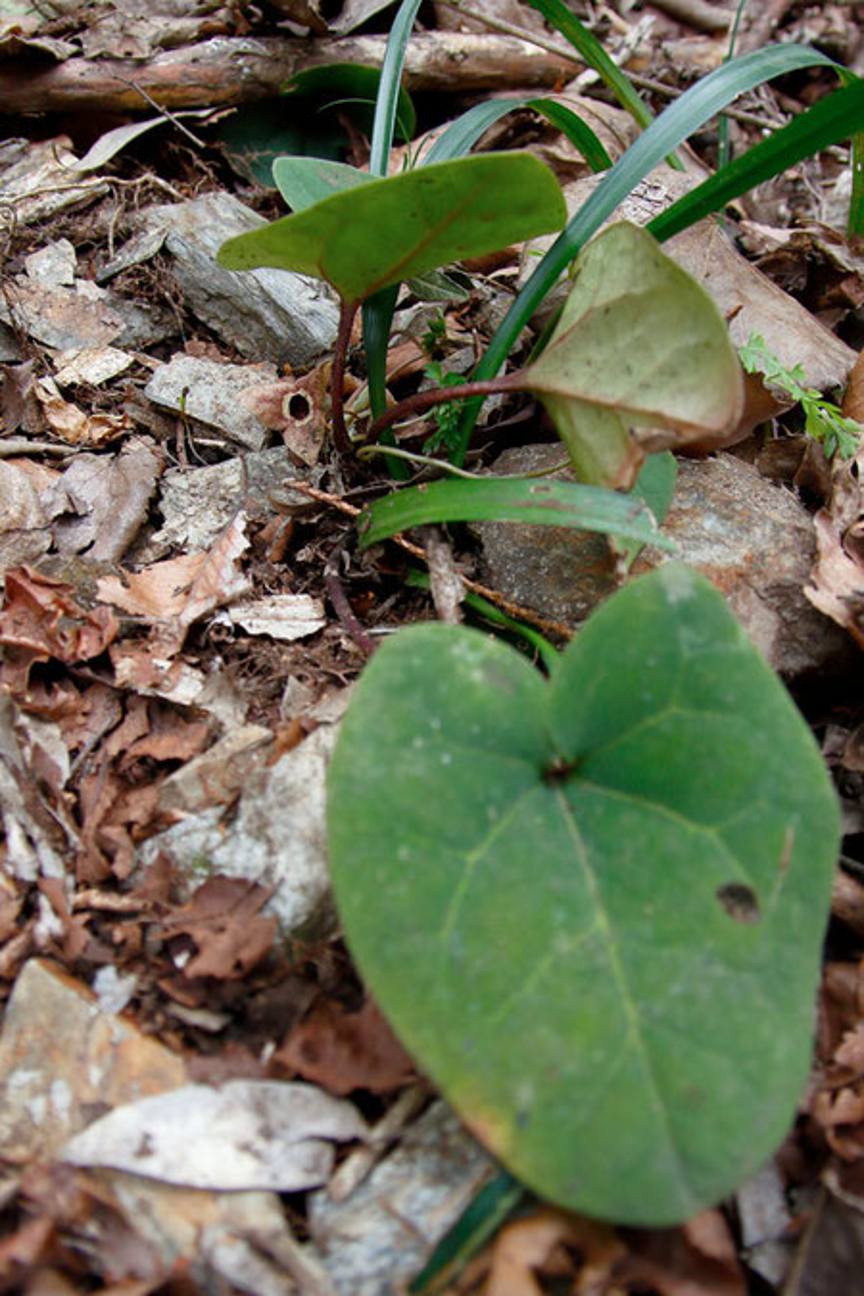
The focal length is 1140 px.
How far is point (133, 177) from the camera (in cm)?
33.8
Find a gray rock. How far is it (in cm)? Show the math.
Pixel: (705, 536)
Edge pixels: (475, 528), (809, 575)
Apparent size = √((809 - 475)² + (575 - 528)²) = 337 px
True size ≈ 7.3 cm
Depth = focal length × true size / apparent size = 1140 × 7.3 / 337 = 24.7 cm
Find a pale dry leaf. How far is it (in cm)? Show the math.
Pixel: (223, 1135)
Edge pixels: (66, 1147), (365, 1131)
Apparent size = √((365 - 66)² + (1147 - 1131)²) = 299 px
True size ≈ 4.7 cm
Depth = focal length × true size / apparent size = 1140 × 4.7 / 299 = 17.9 cm
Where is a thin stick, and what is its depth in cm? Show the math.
Pixel: (421, 555)
Edge pixels: (290, 479), (571, 636)
Apparent size = √((571 - 290)² + (636 - 479)²) = 322 px
True size ≈ 6.8 cm
Depth = focal length × true size / apparent size = 1140 × 6.8 / 322 = 24.1 cm
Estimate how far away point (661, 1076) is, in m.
0.162
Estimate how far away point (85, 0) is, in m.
0.351
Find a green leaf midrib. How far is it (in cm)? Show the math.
Pixel: (630, 1008)
Edge pixels: (561, 793), (692, 1208)
Apparent size = √((692 - 561)² + (1208 - 793)²) = 435 px
True size ≈ 5.9 cm
Depth = focal length × true size / apparent size = 1140 × 5.9 / 435 = 15.5 cm
